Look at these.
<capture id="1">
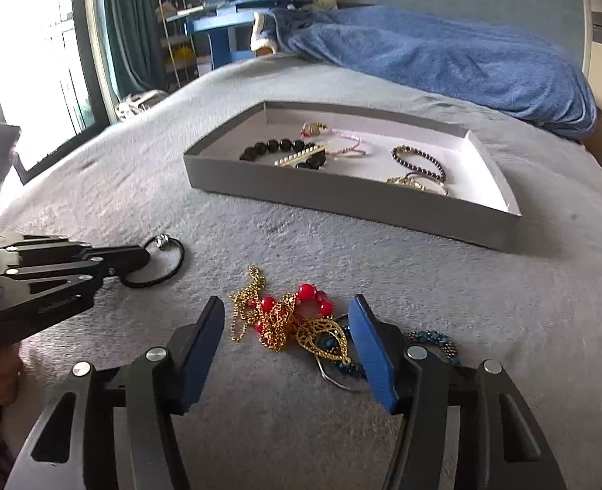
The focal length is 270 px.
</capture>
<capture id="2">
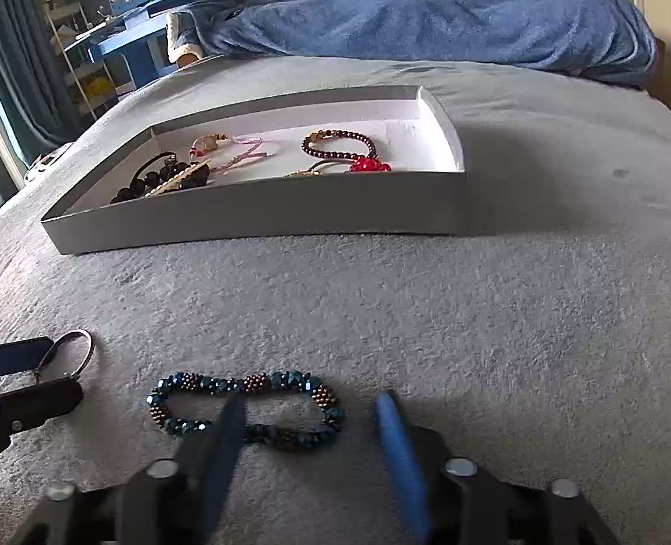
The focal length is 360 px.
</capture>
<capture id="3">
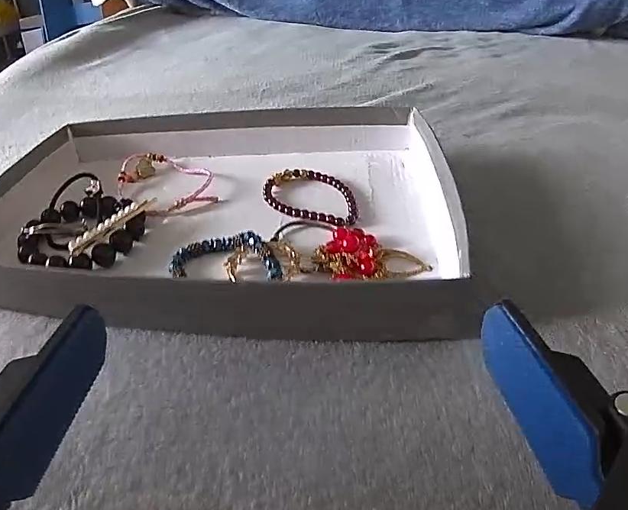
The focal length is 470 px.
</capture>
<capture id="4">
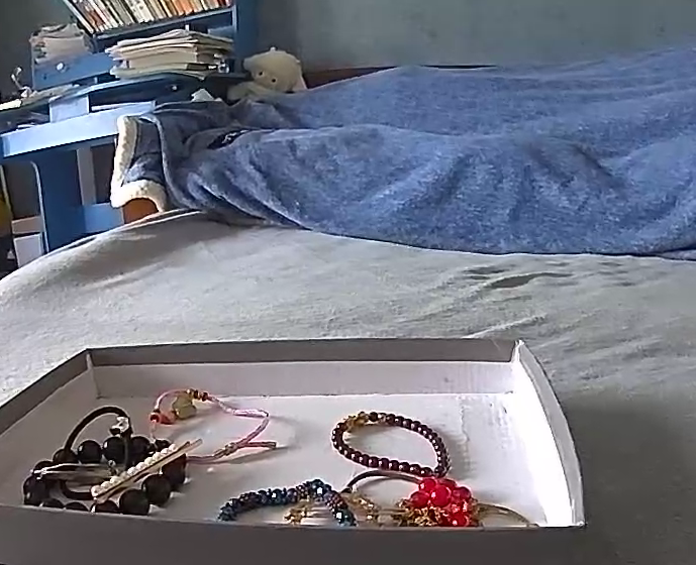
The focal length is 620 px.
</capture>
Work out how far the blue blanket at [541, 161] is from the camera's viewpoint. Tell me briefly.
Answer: About 0.961 metres.
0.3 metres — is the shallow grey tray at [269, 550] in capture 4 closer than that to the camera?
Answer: Yep.
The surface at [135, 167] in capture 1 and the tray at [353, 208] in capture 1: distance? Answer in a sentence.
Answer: I'd say 0.271 metres.
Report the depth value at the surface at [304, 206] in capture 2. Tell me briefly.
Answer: About 0.181 metres.
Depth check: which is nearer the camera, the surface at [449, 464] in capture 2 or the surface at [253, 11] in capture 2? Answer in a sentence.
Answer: The surface at [449, 464] in capture 2 is closer.
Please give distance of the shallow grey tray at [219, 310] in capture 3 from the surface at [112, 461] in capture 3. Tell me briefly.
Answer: Somewhere around 0.080 metres.
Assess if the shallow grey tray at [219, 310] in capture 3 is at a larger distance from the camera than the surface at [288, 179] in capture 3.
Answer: Nope.
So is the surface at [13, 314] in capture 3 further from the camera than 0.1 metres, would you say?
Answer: Yep.
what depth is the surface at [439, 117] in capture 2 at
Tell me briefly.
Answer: 0.245 metres from the camera.
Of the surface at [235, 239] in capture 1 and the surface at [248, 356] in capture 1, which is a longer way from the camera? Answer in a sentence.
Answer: That would be the surface at [235, 239] in capture 1.
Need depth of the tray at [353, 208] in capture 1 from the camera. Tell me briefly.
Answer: Somewhere near 0.199 metres.
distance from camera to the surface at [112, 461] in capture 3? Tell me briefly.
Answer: 0.159 metres, roughly.
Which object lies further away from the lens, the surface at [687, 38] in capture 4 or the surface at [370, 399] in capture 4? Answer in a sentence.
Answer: I think the surface at [687, 38] in capture 4.
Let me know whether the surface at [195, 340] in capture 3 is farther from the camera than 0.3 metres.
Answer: Nope.
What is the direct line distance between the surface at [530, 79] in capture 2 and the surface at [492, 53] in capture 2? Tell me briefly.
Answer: Looks like 0.217 metres.
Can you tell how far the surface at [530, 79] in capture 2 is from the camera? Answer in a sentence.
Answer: It's roughly 0.537 metres from the lens.
